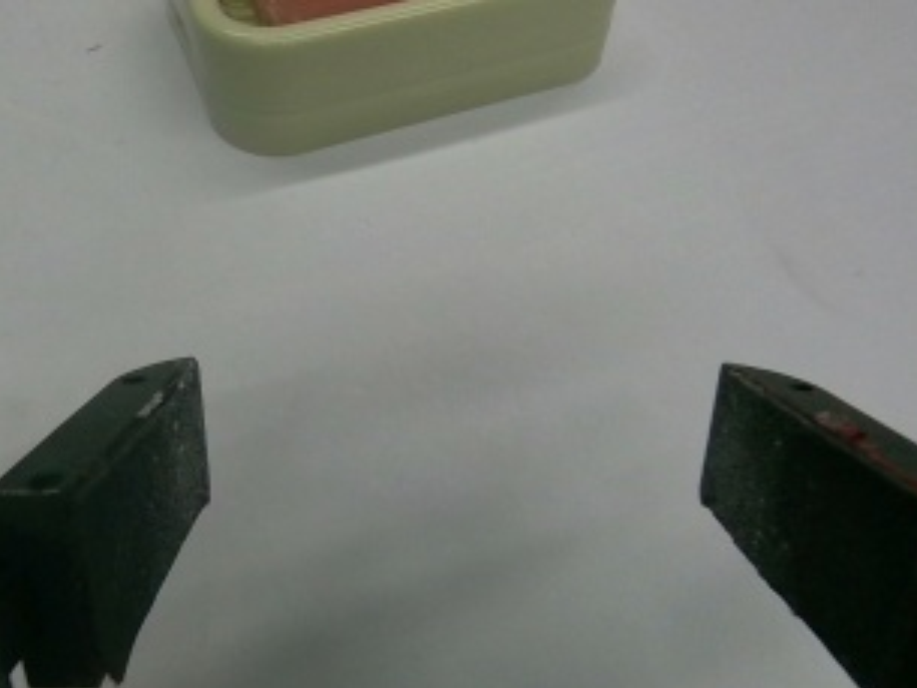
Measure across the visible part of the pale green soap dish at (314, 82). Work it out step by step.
True size ≈ 11.0 cm
Edges: (196, 78), (578, 78)
Size in the image = 578 − 196 = 382 px
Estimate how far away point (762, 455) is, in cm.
8.5
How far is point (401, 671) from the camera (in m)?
0.120
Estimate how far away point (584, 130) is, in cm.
18.7
